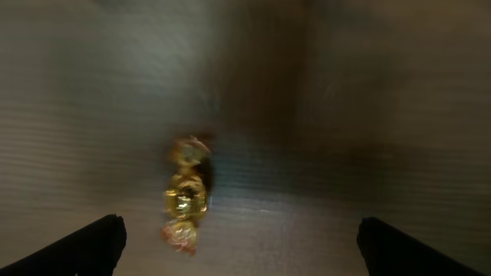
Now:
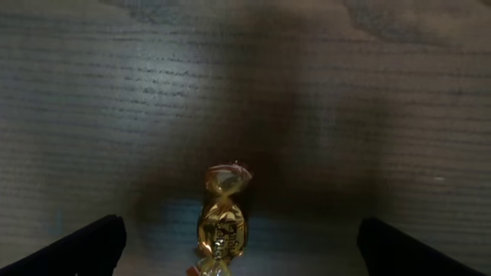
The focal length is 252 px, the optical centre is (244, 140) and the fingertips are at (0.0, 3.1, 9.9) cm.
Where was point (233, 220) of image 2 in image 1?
[193, 188]
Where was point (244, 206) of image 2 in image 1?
[207, 176]
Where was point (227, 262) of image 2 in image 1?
[193, 222]
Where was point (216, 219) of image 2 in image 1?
[180, 187]
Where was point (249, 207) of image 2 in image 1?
[214, 173]
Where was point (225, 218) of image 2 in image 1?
[187, 186]
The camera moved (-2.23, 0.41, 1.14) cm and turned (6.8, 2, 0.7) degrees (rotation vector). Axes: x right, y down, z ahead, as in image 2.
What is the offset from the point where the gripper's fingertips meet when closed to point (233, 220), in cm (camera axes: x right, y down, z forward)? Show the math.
In image 1: (193, 188)
Lens distortion: small
Corrected for the turn = (193, 188) rotated by (-6.8, -2, -0.7) degrees = (183, 221)
Shift in x = 183 - 233 = -50 px
Pixels from centre = 183 - 244 = -61 px
Depth = (focal length * move right - pixels from centre * move ahead) / shift = (252 * (-2.23) - (-61) * 1.14) / (-50) = (-561.96 - (-69.54)) / (-50) = -492.42 / (-50) = 9.8 cm
Right of the camera = (x - centre x) * depth / focal length = (233 - 244) * 9.8 / 252 = -0.4 cm
Down from the camera = (y - centre y) * depth / focal length = (220 - 140) * 9.8 / 252 = 3.1 cm
Offset = (right, down, depth) - fingertips = (-0.4, 3.1, 9.8) - (0.0, 3.1, 9.9) = (-0.4, 0.0, -0.1) cm
Is that point where the fingertips would close? yes
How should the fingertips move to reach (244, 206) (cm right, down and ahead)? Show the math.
In image 1: (207, 176)
Lens distortion: small
Corrected for the turn = (207, 176) rotated by (-6.8, -2, -0.7) degrees = (198, 208)
Shift in x = 198 - 244 = -46 px
Pixels from centre = 198 - 244 = -46 px
Depth = (focal length * move right - pixels from centre * move ahead) / shift = (252 * (-2.23) - (-46) * 1.14) / (-46) = (-561.96 - (-52.44)) / (-46) = -509.52 / (-46) = 11.1 cm
Right of the camera = (x - centre x) * depth / focal length = (244 - 244) * 11.1 / 252 = 0.0 cm
Down from the camera = (y - centre y) * depth / focal length = (206 - 140) * 11.1 / 252 = 2.9 cm
Offset = (right, down, depth) - fingertips = (0.0, 2.9, 11.1) - (0.0, 3.1, 9.9) = (0.0, -0.2, 1.2) cm
Is that point where the fingertips would close? maybe
